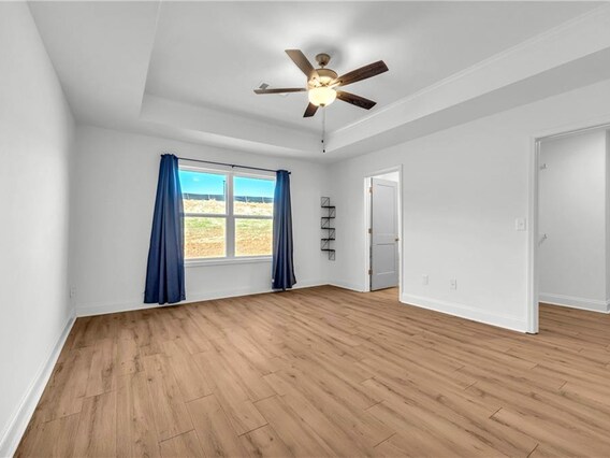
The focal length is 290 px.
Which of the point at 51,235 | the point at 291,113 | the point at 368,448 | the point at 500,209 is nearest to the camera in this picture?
the point at 368,448

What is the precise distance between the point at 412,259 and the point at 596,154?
2.86m

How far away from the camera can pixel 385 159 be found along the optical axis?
15.3 ft

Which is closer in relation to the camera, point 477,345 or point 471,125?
point 477,345

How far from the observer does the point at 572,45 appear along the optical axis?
2185 mm

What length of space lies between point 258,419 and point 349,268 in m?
3.95

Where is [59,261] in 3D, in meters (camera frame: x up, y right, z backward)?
(-0.31, -2.29, -2.87)

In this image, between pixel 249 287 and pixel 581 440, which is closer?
pixel 581 440

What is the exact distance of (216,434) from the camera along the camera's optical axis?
5.11 ft

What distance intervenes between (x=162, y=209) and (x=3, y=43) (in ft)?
9.20

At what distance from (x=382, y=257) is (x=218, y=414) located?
4188mm

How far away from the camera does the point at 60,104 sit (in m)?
2.76

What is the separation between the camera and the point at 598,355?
239 cm

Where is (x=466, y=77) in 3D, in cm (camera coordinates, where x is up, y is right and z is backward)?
(152, 163, -287)

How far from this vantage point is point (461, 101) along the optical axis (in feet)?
9.60

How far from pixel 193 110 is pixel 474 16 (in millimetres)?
3185

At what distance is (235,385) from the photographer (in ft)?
6.73

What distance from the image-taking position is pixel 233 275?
4849 mm

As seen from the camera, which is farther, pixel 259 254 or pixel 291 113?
pixel 259 254

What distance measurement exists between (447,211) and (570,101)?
1605 millimetres

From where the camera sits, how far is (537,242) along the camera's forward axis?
2.93 meters

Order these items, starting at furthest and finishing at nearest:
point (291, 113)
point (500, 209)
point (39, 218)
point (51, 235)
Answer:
point (291, 113) > point (500, 209) > point (51, 235) > point (39, 218)

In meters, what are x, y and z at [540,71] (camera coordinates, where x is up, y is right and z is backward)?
(1.31, 1.97, -2.35)
